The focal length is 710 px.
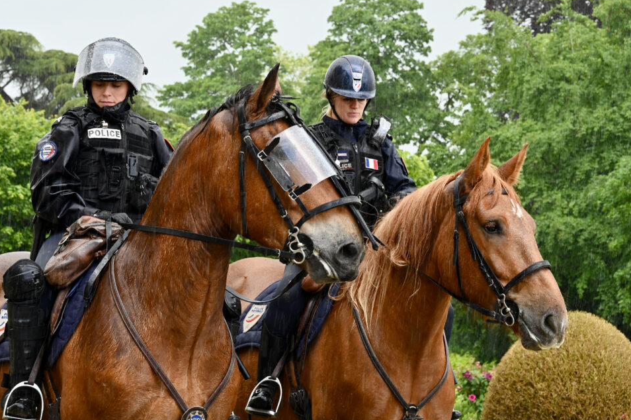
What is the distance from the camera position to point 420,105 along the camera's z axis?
29689 mm

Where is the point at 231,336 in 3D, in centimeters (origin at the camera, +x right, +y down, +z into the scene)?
(-52, 78, 437)

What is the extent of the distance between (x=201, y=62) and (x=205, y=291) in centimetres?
3307

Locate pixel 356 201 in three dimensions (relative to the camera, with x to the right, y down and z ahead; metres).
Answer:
(0.20, -0.04, 3.43)

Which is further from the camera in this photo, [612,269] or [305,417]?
[612,269]

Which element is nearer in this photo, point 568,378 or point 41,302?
point 41,302

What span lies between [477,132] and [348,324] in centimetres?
1938

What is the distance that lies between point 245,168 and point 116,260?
3.66ft

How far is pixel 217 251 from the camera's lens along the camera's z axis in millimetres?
3847

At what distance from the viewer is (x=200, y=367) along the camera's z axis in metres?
3.95

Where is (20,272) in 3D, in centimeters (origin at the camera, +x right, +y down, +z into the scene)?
(-173, 37, 415)

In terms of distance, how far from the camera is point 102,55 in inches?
188

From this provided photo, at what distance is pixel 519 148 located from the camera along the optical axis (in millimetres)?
20035

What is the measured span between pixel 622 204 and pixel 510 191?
550 inches

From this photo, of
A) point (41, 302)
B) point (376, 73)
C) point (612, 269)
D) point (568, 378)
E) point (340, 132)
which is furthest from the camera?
point (376, 73)

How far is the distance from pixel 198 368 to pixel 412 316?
1.50 m

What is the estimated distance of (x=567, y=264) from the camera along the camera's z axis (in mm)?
20918

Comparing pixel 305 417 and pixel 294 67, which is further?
pixel 294 67

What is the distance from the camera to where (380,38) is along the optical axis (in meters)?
30.6

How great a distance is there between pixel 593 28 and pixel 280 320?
2153 centimetres

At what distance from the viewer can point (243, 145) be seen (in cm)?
361

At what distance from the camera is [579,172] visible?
64.6 feet

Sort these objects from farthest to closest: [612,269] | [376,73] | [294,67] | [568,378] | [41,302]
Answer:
[294,67], [376,73], [612,269], [568,378], [41,302]
